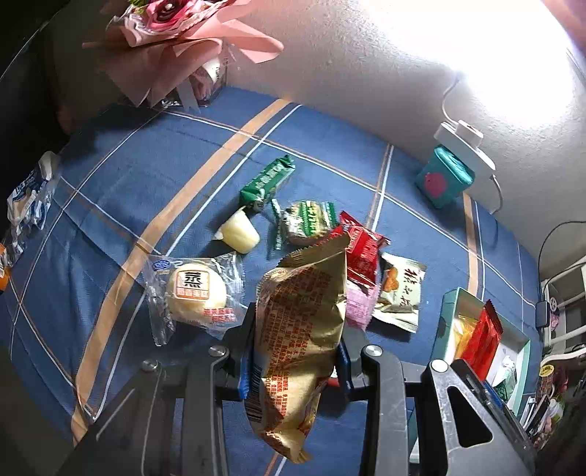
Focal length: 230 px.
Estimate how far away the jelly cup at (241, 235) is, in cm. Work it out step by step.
Actual size ≈ 4.0 cm
Endpoints: (226, 219), (253, 248)
Size in pixels = √((253 - 226)² + (248 - 219)²) = 40 px
Distance from the camera = focal length · actual size / size in pixels = 230 · 4.0 / 40 = 23.0 cm
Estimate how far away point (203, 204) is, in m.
0.255
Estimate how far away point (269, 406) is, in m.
0.076
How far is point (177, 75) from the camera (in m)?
0.202
